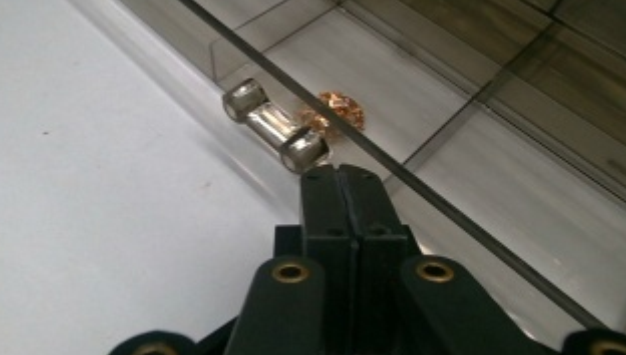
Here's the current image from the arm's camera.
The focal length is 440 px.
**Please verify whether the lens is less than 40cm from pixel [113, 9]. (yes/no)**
yes

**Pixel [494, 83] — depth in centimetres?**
16.4cm

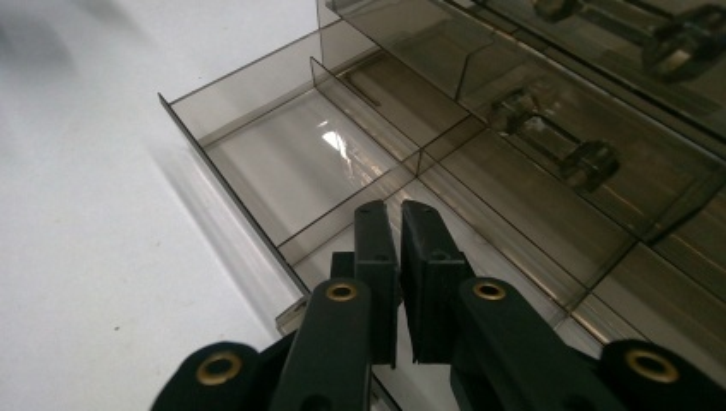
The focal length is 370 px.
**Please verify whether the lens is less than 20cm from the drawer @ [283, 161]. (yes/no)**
yes

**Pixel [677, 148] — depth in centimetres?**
8.1cm

